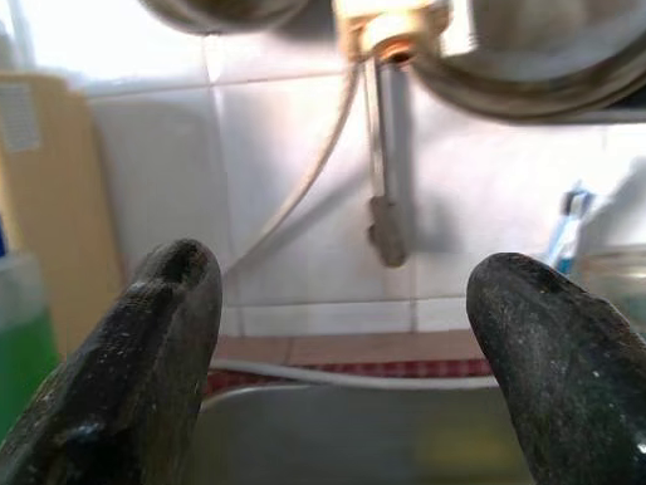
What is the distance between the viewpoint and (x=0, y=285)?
295 mm

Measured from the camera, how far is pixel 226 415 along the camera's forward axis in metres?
0.471

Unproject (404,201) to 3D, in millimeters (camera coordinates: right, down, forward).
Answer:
(82, -42, 517)

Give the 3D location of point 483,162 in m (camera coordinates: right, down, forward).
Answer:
(0.159, -0.080, 0.502)

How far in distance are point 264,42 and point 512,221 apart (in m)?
0.306

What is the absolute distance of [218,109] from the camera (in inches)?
19.84

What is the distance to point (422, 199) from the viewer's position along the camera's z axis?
0.515 metres

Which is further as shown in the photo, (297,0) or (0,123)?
(297,0)

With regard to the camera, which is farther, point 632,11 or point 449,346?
point 449,346

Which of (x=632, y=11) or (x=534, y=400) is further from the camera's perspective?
(x=632, y=11)

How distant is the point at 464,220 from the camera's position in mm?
519

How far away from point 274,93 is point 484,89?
7.81 inches

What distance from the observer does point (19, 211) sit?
1.179 feet

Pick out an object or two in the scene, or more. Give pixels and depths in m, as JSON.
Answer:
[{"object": "faucet", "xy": [380, 182], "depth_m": 0.484}]

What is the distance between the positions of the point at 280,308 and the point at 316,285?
0.047 m

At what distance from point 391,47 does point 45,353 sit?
28.5cm

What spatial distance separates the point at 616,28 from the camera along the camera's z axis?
386 millimetres

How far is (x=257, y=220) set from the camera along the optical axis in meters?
0.529
